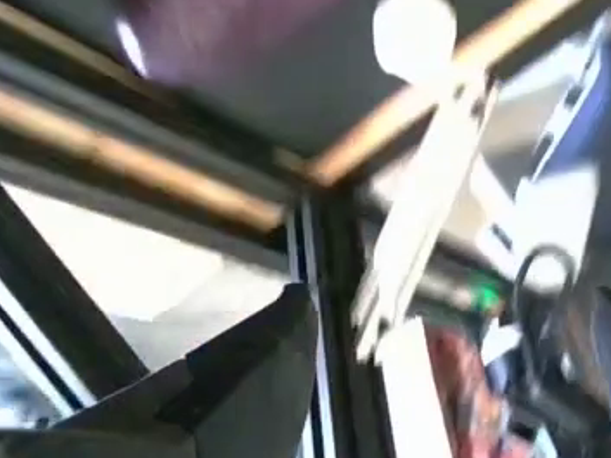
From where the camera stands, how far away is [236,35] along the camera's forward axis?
225 millimetres

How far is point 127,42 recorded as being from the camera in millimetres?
233

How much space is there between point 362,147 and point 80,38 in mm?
142

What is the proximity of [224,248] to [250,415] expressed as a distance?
26.0cm

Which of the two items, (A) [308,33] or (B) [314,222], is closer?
(A) [308,33]

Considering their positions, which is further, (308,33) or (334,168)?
(334,168)

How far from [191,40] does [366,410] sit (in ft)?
0.56

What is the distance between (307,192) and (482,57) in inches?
4.61

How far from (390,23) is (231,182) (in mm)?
115

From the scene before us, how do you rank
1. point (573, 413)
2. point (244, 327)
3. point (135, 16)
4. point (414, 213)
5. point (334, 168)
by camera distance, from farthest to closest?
point (573, 413) > point (334, 168) > point (414, 213) > point (135, 16) > point (244, 327)

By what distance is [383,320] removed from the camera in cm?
26.5

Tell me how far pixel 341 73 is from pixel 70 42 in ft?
0.37

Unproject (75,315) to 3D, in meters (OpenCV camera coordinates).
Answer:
(-0.083, 0.032, 0.226)

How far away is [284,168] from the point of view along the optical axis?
1.008ft

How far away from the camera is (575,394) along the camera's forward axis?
0.41 meters

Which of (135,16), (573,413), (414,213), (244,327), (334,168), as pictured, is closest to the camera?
(244,327)

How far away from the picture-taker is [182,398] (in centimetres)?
6.7

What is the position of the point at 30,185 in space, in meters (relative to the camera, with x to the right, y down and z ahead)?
(-0.116, -0.019, 0.264)

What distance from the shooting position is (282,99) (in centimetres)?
27.5

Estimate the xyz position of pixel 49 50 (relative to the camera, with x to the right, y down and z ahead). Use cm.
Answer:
(-9.8, -6.9, 23.5)

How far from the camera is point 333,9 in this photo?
235mm

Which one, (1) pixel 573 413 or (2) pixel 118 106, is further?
(1) pixel 573 413

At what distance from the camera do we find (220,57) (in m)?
0.24
